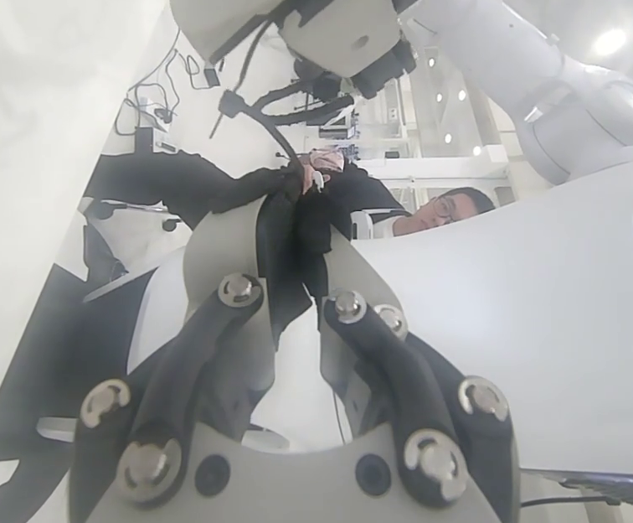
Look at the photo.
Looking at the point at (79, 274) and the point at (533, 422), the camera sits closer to the point at (533, 422).
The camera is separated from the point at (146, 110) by 60.2 inches.
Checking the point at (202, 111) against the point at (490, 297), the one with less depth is the point at (490, 297).
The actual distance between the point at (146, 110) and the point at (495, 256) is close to 64.4 inches.
